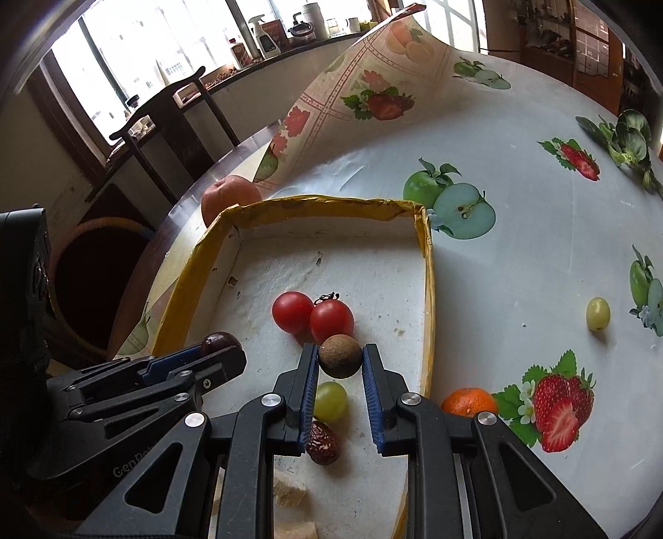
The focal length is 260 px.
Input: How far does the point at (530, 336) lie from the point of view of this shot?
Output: 142 millimeters
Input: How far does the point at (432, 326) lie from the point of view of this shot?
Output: 126 millimeters
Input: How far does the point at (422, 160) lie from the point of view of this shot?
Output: 230 millimeters
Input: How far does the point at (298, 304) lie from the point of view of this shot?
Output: 174 millimeters
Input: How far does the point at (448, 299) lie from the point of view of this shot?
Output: 175 millimeters
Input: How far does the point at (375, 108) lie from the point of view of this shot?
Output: 273 millimeters
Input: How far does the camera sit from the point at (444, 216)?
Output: 207 millimeters
